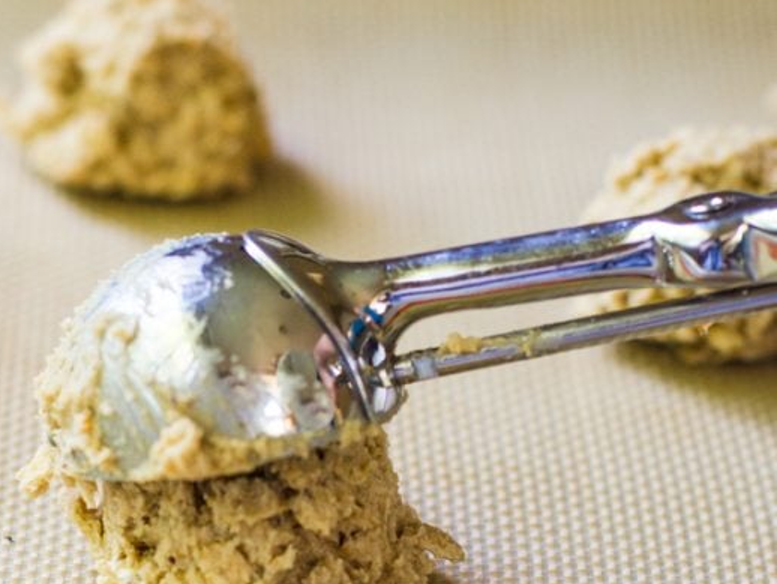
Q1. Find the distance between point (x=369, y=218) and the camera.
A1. 45.3 cm.

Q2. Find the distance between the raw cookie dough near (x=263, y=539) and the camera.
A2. 35.1 cm.

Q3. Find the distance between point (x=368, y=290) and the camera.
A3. 35.1 cm.

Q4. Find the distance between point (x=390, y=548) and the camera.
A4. 35.9 cm.

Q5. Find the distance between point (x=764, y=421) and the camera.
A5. 40.2 cm.

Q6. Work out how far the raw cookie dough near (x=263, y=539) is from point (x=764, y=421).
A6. 8.6 cm.

